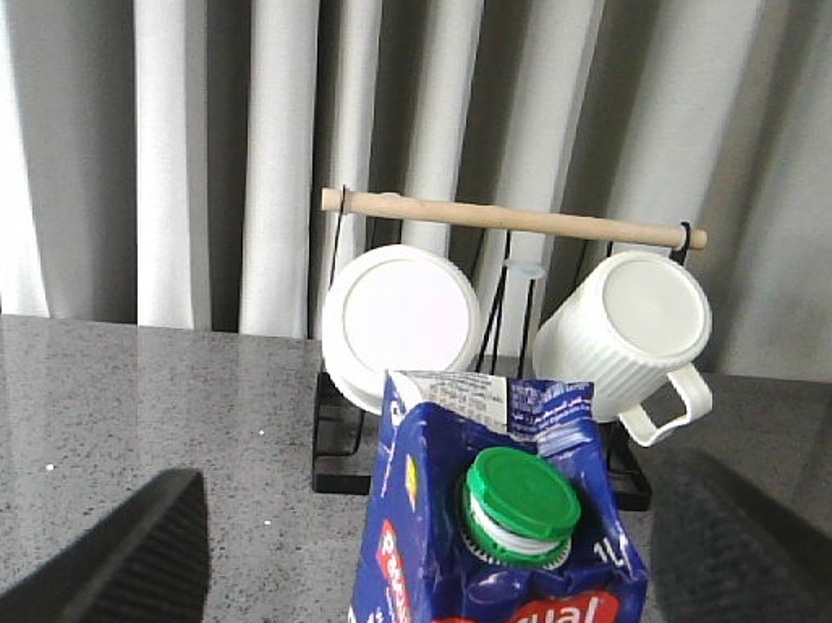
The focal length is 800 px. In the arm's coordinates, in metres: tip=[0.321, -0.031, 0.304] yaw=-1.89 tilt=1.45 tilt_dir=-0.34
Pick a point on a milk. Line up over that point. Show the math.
Milk: at (502, 609)
Going straight down, the gripper lands: below the picture
Gap right in the picture ≈ 0.027 m
Gap up in the picture ≈ 0.049 m
Picture right, in the arm's axes = (cos(yaw), sin(yaw)) = (cos(-1.89), sin(-1.89)) = (-0.314, -0.949)
Picture up, in the arm's axes = (-sin(yaw), cos(yaw)) = (0.949, -0.314)
Move = gap right × picture right + gap up × picture up = 0.027 × (-0.314, -0.949) + 0.049 × (0.949, -0.314) = (0.038, -0.041) m
Target = tip + move = (0.321, -0.031) + (0.038, -0.041) = (0.359, -0.072) m
Length of the move = √(0.038² + (-0.041)²) = 0.056 m
Lined up before moving (within 0.02 m)? 0.056 ≥ 0.02, so no
